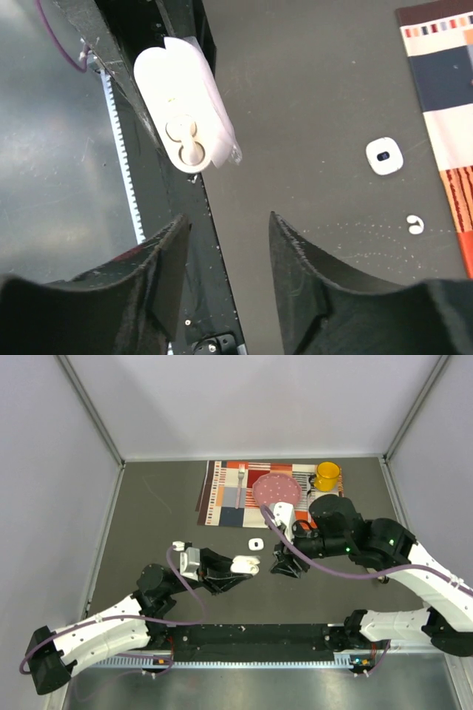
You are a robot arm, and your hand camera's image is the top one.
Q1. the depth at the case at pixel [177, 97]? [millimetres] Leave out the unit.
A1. 146

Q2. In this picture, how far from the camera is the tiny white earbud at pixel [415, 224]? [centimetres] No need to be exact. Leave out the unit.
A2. 43

